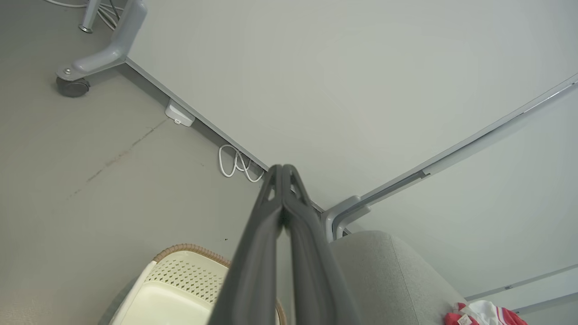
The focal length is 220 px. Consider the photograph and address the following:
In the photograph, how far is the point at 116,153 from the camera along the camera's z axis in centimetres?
54.2

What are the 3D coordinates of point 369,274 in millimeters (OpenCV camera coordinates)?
(210, 309, 565)

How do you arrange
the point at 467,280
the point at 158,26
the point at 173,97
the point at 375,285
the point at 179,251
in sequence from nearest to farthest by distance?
the point at 179,251 < the point at 375,285 < the point at 158,26 < the point at 173,97 < the point at 467,280

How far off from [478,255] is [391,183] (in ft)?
2.324

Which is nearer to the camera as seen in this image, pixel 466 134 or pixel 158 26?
pixel 158 26

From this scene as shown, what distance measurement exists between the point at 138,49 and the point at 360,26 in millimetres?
628

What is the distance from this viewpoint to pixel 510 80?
60.3 centimetres

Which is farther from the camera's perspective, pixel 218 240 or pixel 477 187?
pixel 477 187

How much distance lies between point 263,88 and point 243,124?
14.7 cm

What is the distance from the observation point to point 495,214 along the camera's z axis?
35.16 inches

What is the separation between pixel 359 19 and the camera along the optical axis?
0.551 meters

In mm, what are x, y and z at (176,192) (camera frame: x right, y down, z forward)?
(-309, 104, 602)

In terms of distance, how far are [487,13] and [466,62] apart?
12.2 centimetres

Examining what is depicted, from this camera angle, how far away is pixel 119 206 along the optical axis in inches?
18.98

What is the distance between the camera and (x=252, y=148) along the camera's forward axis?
80.8 centimetres

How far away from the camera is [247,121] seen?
74.2 cm

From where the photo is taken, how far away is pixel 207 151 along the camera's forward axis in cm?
77.3

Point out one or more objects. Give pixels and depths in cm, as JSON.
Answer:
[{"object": "basket", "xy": [190, 275], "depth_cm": 43.5}]
